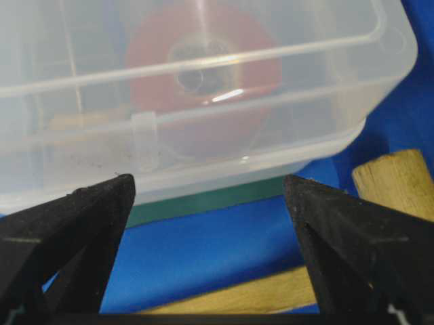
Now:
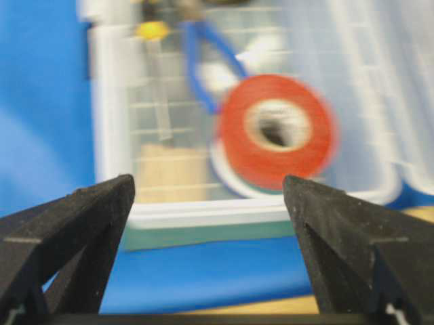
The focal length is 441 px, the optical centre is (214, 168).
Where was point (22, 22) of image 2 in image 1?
out of view
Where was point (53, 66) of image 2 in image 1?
out of view
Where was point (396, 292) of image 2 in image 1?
on the gripper
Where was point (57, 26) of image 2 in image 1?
out of view
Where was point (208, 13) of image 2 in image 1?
out of view
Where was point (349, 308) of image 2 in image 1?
on the gripper
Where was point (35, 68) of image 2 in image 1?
out of view
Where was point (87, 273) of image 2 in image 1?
on the gripper
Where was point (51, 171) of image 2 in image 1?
out of view
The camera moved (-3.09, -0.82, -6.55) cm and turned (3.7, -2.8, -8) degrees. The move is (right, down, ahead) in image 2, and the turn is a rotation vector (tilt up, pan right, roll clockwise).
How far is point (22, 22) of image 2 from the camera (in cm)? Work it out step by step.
Same point in image 1: out of view, so can't triangulate
Estimated depth ≈ 39.0 cm
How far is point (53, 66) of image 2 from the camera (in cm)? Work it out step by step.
Same point in image 1: out of view, so can't triangulate
Estimated depth ≈ 37.5 cm
